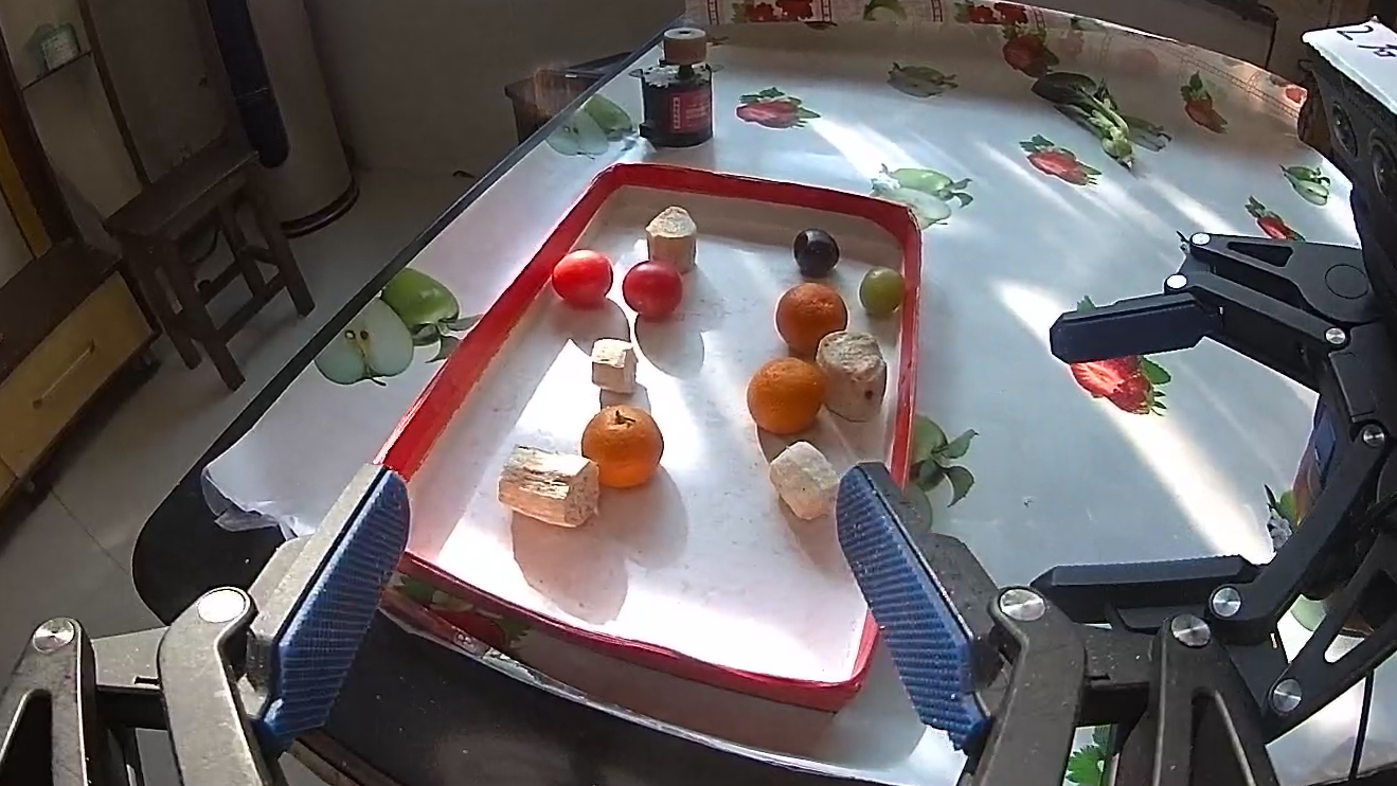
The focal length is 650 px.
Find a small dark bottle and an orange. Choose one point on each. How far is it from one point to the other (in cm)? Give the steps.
Small dark bottle: at (680, 86), depth: about 49.6 cm
Orange: at (621, 440), depth: about 26.0 cm
Offset across the image: about 22.8 cm
Depth offset = 49.6 - 26.0 = 23.6 cm
Straight-line distance = sqrt(offset across the image^2 + depth offset^2) = sqrt(22.8^2 + 23.6^2) = 32.8 cm
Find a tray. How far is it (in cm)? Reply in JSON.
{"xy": [697, 578], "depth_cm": 23.7}
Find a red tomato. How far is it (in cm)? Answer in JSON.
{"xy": [586, 272], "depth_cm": 35.7}
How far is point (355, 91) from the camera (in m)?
2.03
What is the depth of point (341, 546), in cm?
8.9
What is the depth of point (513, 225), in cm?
42.6
